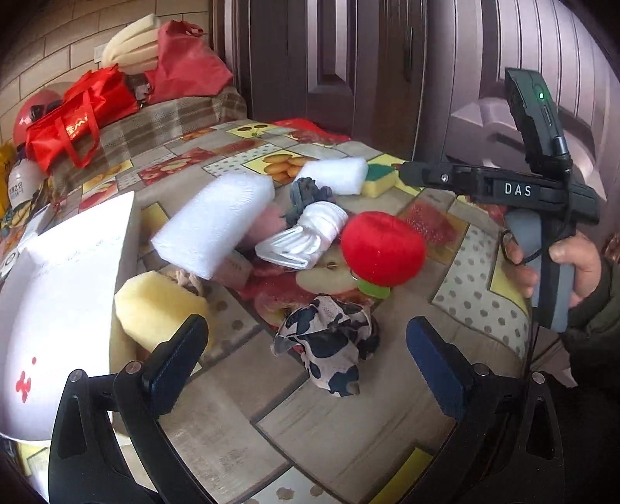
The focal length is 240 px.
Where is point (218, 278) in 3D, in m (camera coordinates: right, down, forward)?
(-0.063, 0.018, 0.162)

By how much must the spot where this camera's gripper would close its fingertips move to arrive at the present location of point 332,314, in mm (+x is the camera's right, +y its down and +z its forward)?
(15, 0, 3)

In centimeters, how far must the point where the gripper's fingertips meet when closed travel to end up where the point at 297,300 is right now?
5.4

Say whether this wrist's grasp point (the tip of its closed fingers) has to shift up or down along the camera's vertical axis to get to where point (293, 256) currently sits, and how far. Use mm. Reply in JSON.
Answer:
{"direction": "up", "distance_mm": 32}

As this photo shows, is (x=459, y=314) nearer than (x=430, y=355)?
No

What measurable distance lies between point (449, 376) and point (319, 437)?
89mm

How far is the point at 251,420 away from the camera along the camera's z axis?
4.54 inches

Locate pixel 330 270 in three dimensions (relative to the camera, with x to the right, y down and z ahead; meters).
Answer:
(0.020, 0.015, 0.207)

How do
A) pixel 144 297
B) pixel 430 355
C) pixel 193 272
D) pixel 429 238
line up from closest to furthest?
pixel 430 355 < pixel 144 297 < pixel 193 272 < pixel 429 238

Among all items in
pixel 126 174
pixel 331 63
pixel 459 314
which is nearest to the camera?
pixel 459 314

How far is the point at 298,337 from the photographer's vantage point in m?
0.126

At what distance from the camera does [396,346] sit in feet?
0.502

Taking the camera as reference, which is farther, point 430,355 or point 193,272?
point 193,272

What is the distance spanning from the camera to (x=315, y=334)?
0.412ft

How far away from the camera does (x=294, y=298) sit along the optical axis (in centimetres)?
18.5

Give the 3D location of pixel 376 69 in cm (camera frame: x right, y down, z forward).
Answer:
(20.6, -54.4, 53.1)

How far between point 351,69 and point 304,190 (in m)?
0.650

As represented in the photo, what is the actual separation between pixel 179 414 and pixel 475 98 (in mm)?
772

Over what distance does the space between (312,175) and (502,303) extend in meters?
0.263

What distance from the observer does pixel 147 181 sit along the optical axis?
36.4 centimetres

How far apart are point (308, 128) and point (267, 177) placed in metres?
0.755

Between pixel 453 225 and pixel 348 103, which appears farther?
pixel 348 103

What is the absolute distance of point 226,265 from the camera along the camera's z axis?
6.23 inches

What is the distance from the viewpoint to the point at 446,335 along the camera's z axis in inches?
6.09

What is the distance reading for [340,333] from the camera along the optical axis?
5.12 inches

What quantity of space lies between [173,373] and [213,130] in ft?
2.240

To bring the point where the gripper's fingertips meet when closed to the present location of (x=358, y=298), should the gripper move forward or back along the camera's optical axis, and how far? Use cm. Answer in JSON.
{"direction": "forward", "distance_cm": 5.5}
